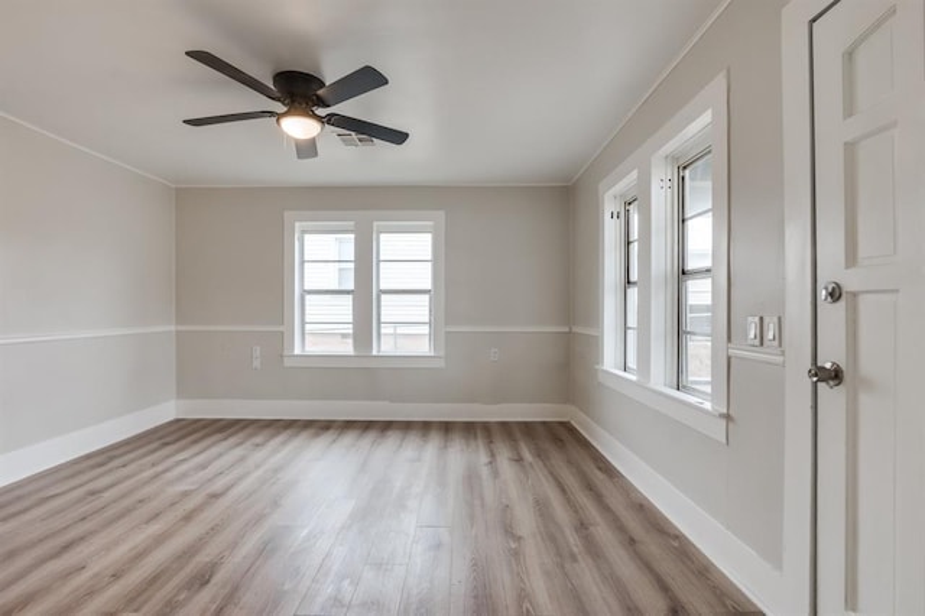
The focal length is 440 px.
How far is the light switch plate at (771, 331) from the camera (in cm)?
167.3
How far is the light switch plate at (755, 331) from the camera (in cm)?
177.1
